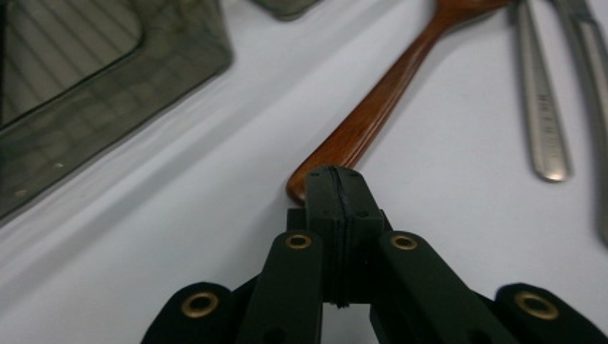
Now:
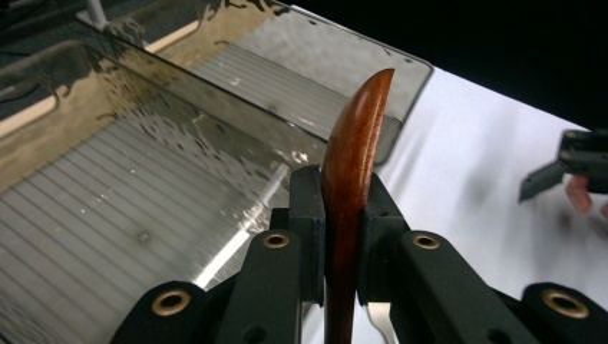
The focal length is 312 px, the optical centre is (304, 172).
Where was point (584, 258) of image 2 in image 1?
out of view
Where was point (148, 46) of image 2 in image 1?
out of view
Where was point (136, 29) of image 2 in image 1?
out of view
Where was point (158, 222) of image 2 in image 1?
out of view
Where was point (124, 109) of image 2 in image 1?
out of view
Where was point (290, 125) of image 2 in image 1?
out of view
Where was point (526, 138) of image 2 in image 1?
out of view
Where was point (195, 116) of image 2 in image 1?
out of view
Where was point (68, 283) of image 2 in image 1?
out of view
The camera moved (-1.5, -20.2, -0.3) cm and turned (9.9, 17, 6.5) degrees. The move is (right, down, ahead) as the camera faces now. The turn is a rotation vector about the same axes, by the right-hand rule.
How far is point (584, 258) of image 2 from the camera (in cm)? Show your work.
In image 1: out of view, so can't triangulate
Estimated depth ≈ 27.6 cm
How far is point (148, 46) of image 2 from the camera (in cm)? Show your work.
In image 1: out of view, so can't triangulate
Estimated depth ≈ 30.8 cm
